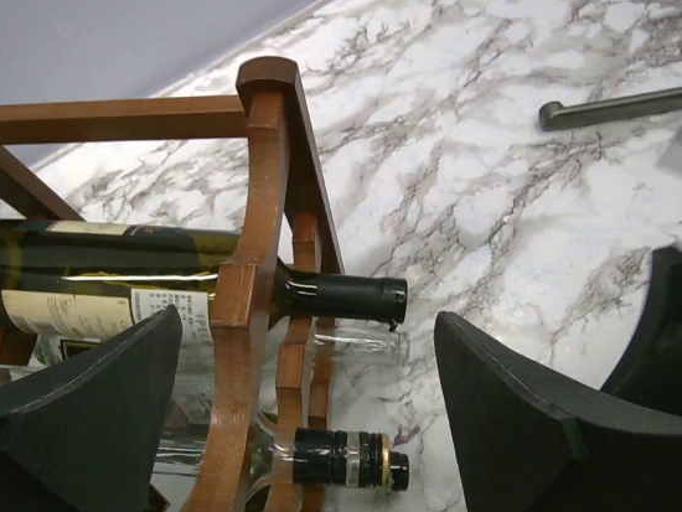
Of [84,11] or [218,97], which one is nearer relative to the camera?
[218,97]

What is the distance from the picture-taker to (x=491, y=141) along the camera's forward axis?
20.75 inches

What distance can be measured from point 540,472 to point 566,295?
0.403 metres

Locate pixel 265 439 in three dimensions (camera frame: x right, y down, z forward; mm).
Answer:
(-40, 99, 259)

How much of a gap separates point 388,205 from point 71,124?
313 mm

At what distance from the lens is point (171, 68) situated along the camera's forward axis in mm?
617

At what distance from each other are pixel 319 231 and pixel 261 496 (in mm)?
171

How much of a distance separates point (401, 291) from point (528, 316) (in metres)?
0.195

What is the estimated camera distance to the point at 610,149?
0.508 meters

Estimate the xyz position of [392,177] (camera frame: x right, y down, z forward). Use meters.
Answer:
(0.054, -0.083, 0.519)

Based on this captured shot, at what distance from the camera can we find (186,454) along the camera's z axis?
0.238 m

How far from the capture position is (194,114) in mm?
251

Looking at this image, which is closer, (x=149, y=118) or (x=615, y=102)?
(x=149, y=118)

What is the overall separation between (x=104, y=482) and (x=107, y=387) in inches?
0.77

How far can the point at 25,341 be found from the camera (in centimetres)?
31.5

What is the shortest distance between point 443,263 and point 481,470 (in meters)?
0.371

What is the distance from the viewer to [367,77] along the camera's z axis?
1.935 feet

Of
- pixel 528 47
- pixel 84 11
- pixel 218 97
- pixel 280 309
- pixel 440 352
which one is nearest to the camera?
pixel 440 352

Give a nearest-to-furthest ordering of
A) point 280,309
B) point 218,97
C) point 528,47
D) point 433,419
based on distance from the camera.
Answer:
point 218,97, point 280,309, point 433,419, point 528,47

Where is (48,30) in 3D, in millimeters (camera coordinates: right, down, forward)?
(-307, -237, 500)

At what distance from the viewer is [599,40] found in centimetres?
57.7

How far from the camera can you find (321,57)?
61.4 centimetres
